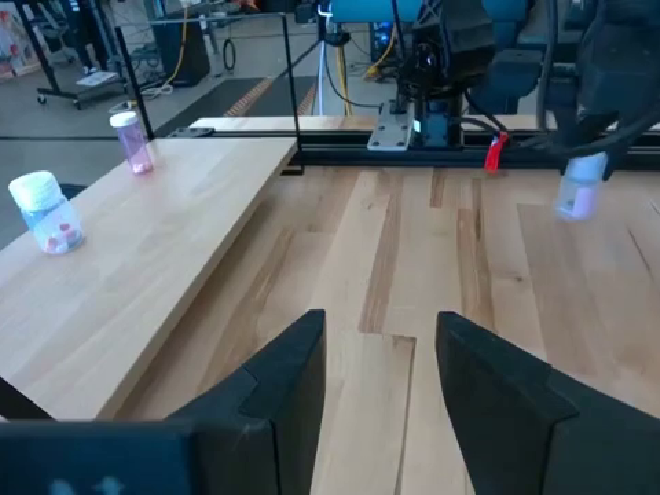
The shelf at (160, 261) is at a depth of 35 cm.
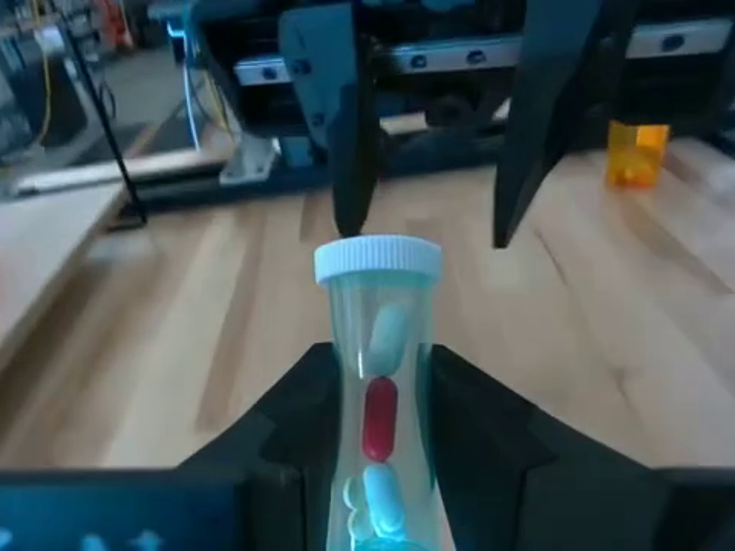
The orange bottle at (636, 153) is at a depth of 40 cm.
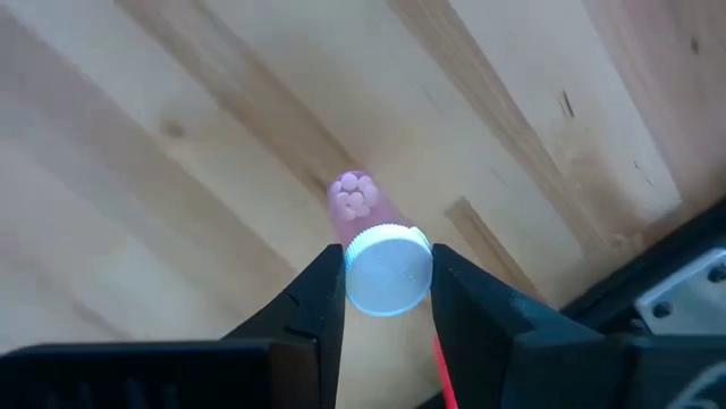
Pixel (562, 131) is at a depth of 17 cm.
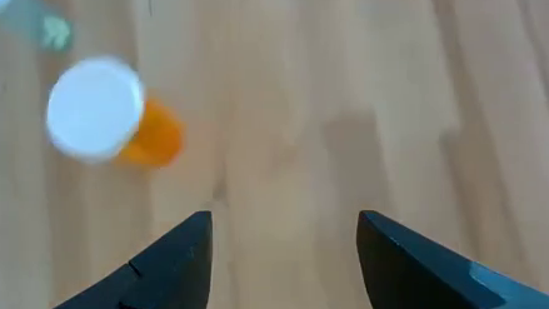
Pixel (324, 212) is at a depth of 22 cm.
